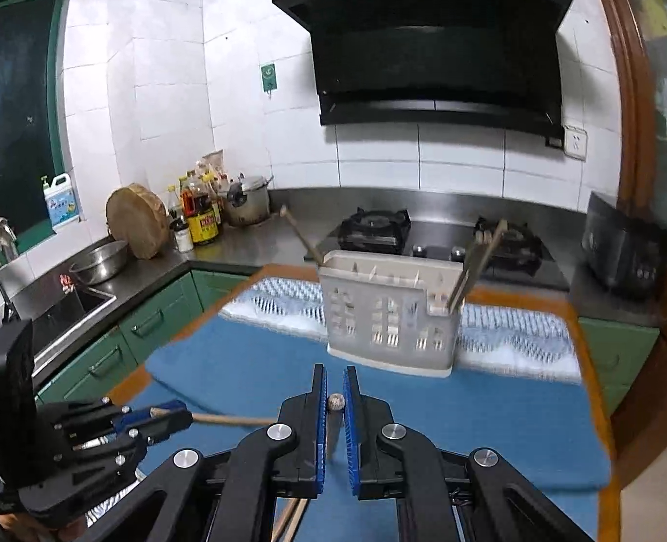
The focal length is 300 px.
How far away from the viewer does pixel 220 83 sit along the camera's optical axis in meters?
1.177

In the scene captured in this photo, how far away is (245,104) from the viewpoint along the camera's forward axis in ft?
3.896

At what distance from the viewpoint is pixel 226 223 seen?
127.8cm

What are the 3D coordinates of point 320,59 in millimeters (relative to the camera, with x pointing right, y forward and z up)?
(-46, 911, 789)

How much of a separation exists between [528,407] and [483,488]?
13.94 inches

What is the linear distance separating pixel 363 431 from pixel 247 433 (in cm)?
31.5

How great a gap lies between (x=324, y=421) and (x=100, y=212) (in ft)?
4.737

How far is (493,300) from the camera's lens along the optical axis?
0.551 metres

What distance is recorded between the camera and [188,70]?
1.065m

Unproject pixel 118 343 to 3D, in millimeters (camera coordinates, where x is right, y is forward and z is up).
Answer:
(-640, 704, -198)

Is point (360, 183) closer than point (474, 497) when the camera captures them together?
No

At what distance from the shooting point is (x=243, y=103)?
46.81 inches

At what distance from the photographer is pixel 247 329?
52.2 cm

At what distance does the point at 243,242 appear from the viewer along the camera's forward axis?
3.449ft

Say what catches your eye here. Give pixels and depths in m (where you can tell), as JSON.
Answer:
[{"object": "black appliance", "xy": [624, 255]}, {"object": "white slotted utensil holder", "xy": [390, 319], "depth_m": 0.371}, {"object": "pot", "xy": [249, 207], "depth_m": 1.181}, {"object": "range hood", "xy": [434, 51], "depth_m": 0.766}, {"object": "sink", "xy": [64, 309]}, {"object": "gas stove", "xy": [376, 231], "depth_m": 0.927}]

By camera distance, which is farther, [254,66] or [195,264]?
[254,66]

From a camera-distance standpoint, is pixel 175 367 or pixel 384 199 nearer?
pixel 175 367

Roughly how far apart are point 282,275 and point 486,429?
0.576m
